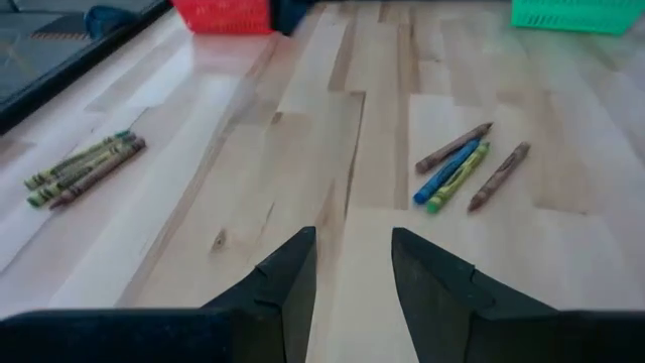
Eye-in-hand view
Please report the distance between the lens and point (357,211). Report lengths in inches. 9
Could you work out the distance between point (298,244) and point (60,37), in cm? 342
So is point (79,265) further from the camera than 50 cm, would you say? Nope
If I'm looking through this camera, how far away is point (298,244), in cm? 9
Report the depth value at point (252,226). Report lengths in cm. 23
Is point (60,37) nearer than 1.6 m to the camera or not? Nope
